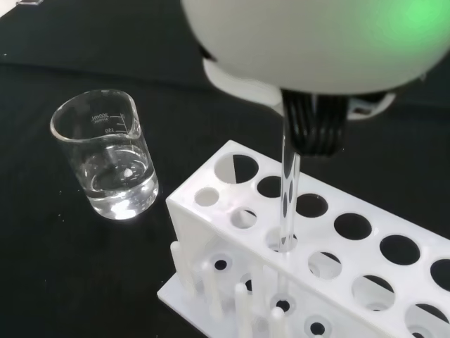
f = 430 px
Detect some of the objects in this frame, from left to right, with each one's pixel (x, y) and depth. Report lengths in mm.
glass beaker: [99, 132]; 394 mm
white test tube rack: [354, 267]; 235 mm

